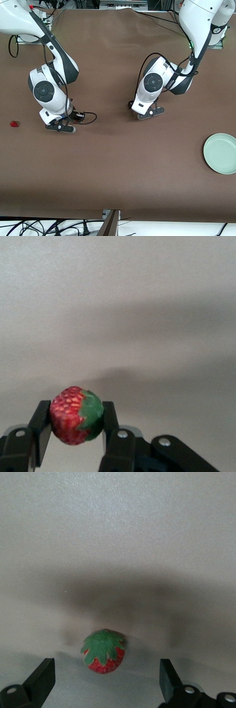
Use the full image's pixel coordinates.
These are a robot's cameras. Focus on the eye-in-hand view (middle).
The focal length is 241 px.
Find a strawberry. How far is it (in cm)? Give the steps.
Pixel: (75, 415)
Endpoints: (73, 386), (81, 443)
Size in pixels = √((81 − 73)² + (443 − 386)²) = 58 px
Physical size ≈ 3.2 cm
Distance = focal length × physical size ÷ size in pixels = 241 × 3.2 ÷ 58 = 13.3 cm
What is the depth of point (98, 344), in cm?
20.3
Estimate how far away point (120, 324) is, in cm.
19.8
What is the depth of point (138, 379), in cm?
20.6
